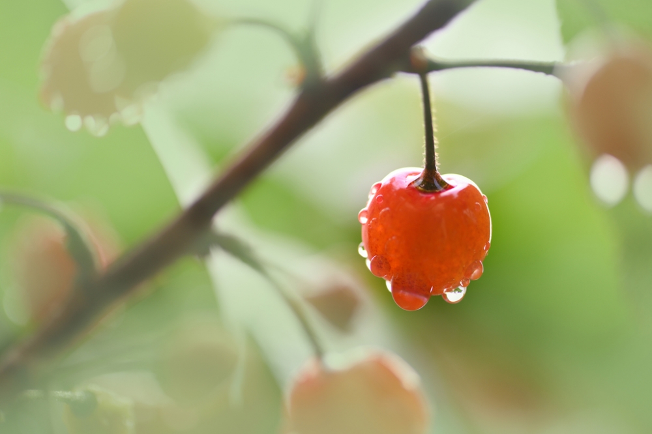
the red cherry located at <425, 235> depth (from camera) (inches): 2.4
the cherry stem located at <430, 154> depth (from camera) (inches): 2.5
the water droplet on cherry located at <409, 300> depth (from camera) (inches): 2.4
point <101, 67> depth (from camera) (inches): 3.1
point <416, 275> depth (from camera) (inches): 2.4
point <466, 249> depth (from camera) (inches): 2.5
